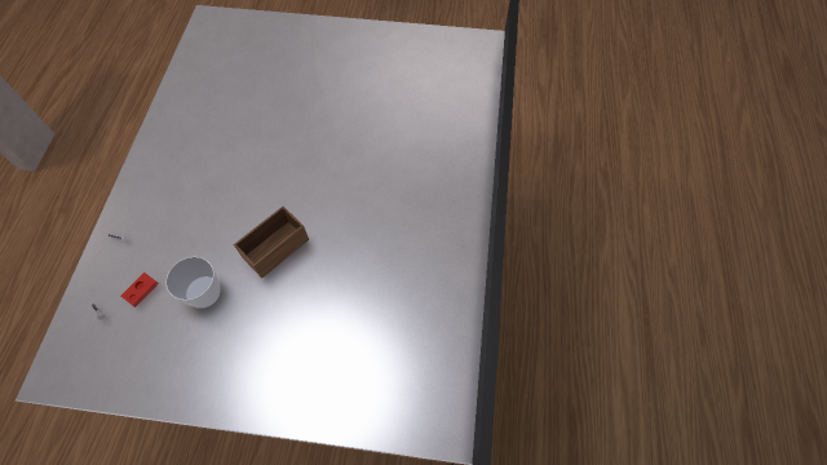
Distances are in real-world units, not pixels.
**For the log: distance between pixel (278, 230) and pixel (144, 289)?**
around 0.296 m

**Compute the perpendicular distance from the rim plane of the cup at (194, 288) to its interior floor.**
around 0.073 m

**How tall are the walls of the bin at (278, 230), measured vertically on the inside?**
around 0.058 m

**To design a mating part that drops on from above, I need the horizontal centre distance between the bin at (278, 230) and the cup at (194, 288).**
around 0.172 m

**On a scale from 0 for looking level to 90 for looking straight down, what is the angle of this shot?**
around 62°

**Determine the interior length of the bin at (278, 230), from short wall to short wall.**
around 0.122 m

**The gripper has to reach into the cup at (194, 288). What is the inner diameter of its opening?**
around 0.090 m

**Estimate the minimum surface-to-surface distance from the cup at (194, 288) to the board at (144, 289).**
around 0.062 m

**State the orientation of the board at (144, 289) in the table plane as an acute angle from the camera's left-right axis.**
around 55°

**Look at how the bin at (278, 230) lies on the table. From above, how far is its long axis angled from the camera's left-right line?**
around 45°

